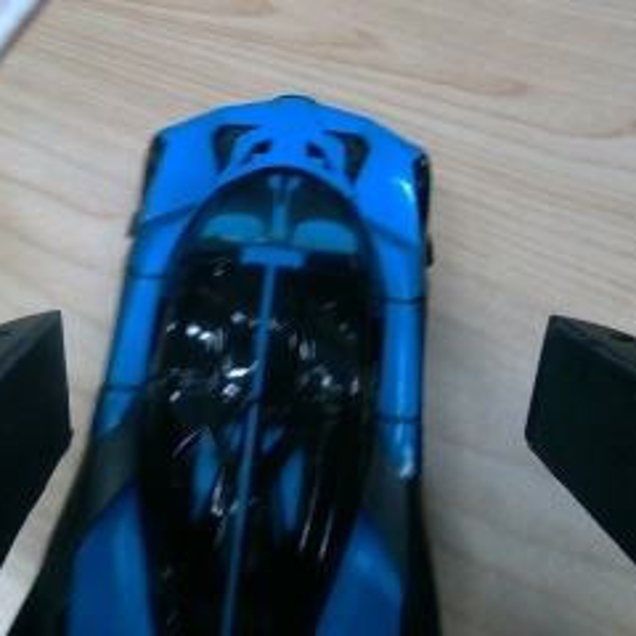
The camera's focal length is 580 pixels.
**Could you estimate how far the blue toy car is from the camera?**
9.9 cm

